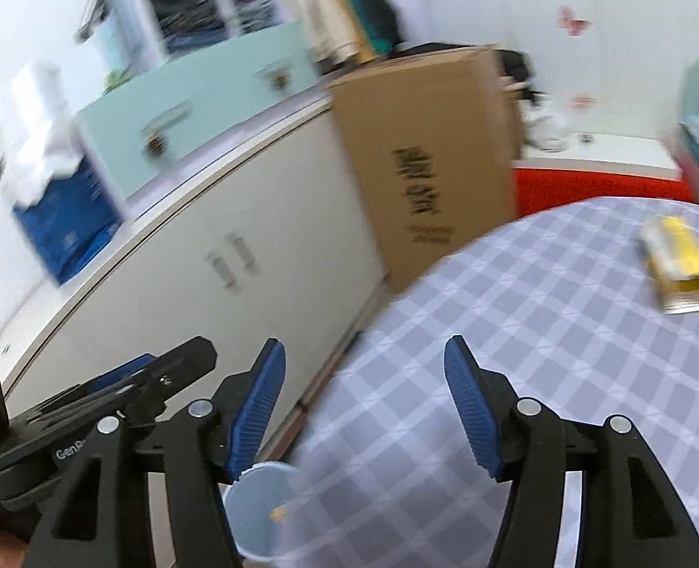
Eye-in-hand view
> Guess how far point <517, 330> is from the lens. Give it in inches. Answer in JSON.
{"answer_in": 8.9}
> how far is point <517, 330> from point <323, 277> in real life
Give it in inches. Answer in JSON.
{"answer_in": 31.9}
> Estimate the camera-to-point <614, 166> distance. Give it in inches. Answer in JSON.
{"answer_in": 32.7}
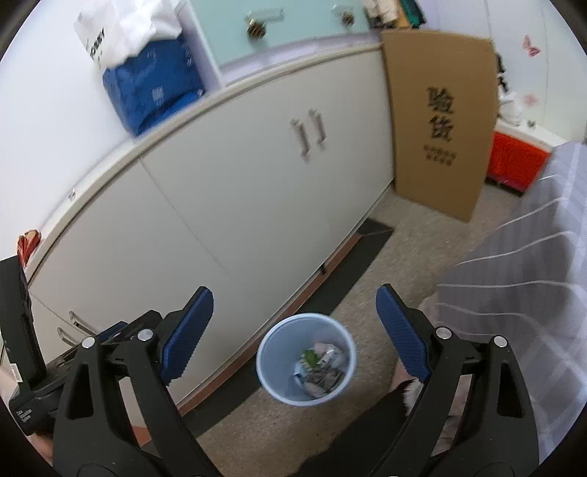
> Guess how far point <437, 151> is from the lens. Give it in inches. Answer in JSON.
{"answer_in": 30.2}
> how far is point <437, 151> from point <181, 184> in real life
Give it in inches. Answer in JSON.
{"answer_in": 36.4}
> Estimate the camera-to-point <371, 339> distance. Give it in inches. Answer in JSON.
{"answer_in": 26.7}
